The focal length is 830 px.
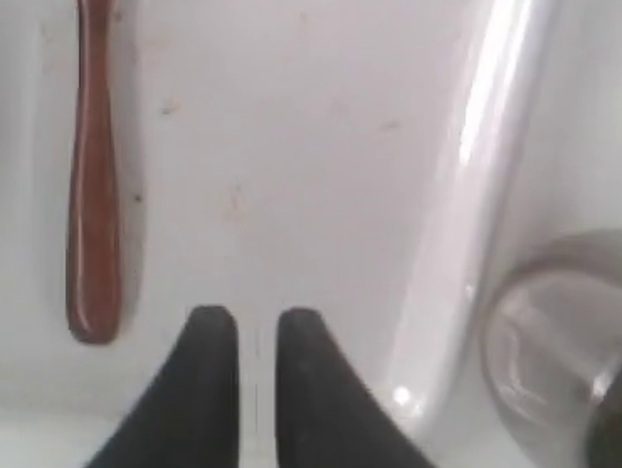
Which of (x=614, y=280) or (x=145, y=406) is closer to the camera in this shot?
(x=145, y=406)

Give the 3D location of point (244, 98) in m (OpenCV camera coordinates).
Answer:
(-0.020, -0.041, 0.248)

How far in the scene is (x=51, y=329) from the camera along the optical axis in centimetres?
25.4

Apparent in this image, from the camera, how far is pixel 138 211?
250mm

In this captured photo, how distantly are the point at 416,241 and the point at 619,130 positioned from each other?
0.07 meters

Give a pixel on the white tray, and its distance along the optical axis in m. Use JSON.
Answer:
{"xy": [308, 69], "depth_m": 0.249}

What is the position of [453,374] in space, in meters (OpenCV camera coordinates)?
(0.044, 0.044, 0.267)

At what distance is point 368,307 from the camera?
0.27 metres

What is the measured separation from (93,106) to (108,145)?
1.2cm

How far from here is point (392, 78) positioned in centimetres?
25.4

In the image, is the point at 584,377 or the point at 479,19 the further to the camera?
the point at 479,19

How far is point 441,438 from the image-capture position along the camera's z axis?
10.76 inches

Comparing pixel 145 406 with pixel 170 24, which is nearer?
pixel 145 406

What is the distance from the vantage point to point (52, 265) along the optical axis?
250 millimetres

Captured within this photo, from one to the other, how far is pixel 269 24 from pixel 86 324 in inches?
4.16

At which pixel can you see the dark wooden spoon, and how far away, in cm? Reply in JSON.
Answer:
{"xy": [93, 69], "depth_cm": 23.5}

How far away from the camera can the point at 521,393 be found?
23.3 centimetres

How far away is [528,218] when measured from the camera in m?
0.27

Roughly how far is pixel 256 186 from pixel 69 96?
0.06 metres
